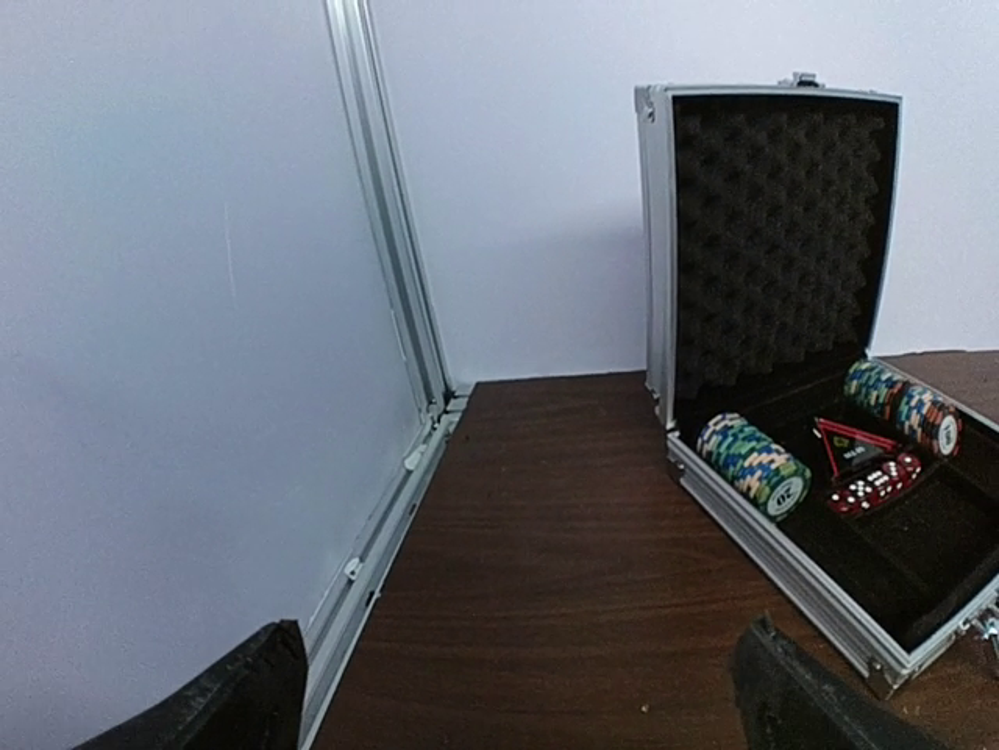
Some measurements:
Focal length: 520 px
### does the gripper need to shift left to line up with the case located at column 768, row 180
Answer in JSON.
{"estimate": false}

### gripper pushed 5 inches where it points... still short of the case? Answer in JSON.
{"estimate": true}

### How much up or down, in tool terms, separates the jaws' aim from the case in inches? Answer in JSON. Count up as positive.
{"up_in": 3.4}

